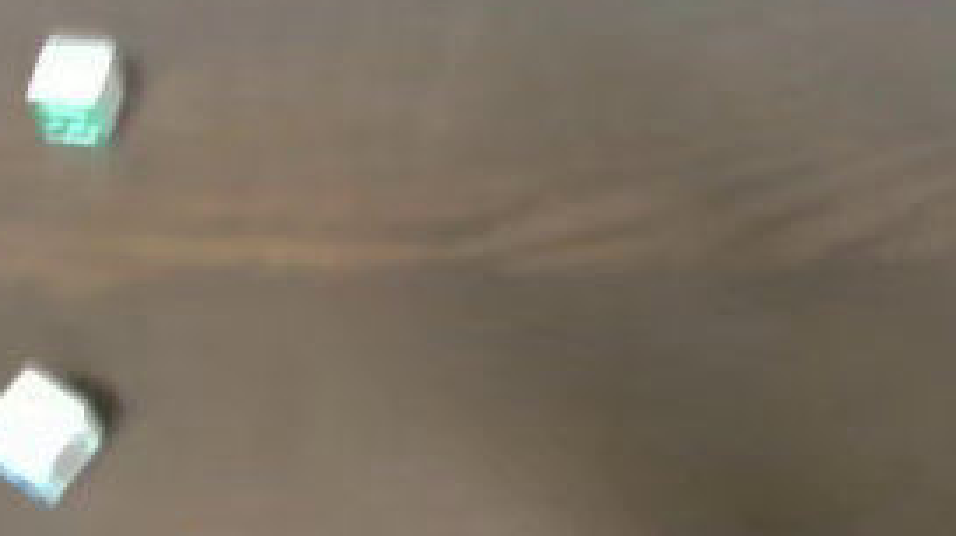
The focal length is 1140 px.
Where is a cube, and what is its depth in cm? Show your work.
Location: (71, 92)
Edges: (73, 36), (73, 145)
Size in the image = 145 − 36 = 109 px
Real size ≈ 4.6 cm
Depth = focal length × real size ÷ size in the image = 1140 × 4.6 ÷ 109 = 48.1 cm
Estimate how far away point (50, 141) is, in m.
0.503
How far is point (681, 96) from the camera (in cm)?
52.0
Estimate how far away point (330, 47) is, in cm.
53.0
